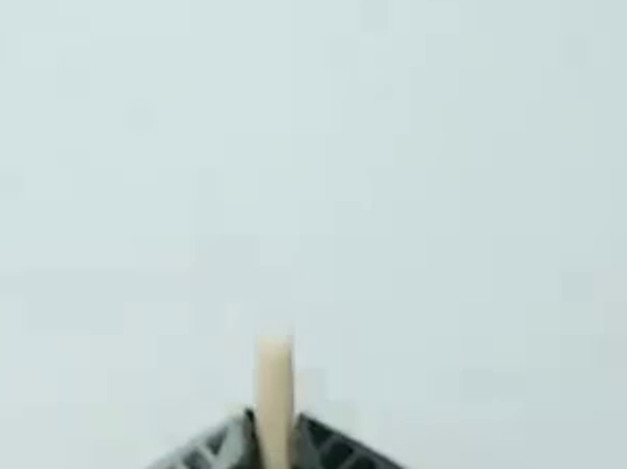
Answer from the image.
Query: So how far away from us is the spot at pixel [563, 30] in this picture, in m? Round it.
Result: Approximately 0.42 metres.
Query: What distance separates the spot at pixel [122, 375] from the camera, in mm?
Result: Approximately 453 millimetres.
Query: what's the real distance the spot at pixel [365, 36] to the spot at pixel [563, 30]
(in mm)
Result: I get 87 millimetres.
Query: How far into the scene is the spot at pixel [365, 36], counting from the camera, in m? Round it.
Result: It's roughly 0.42 metres from the lens.
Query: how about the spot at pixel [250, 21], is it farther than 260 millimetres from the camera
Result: Yes
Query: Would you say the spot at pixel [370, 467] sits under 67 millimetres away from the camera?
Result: No
